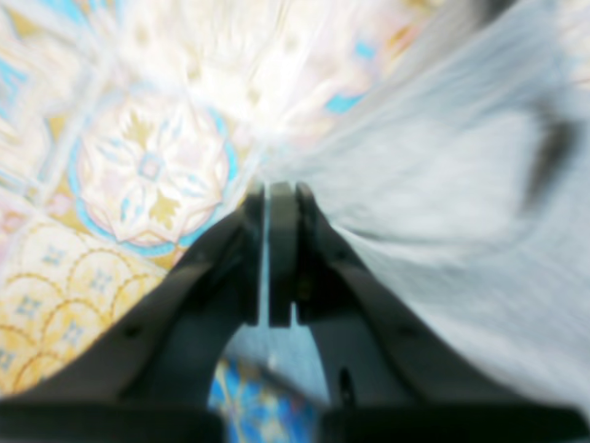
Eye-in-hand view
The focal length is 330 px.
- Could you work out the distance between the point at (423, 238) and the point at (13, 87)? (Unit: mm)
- It comes to 223 mm.
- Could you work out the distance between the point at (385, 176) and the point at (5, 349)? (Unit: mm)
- It comes to 208 mm.
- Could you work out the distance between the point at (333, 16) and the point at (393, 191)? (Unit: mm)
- It comes to 97 mm.
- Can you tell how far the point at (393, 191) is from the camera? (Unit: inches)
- Looks like 6.6 in.
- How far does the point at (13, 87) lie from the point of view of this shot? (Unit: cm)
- Close to 16.5 cm.
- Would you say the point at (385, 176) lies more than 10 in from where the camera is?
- no
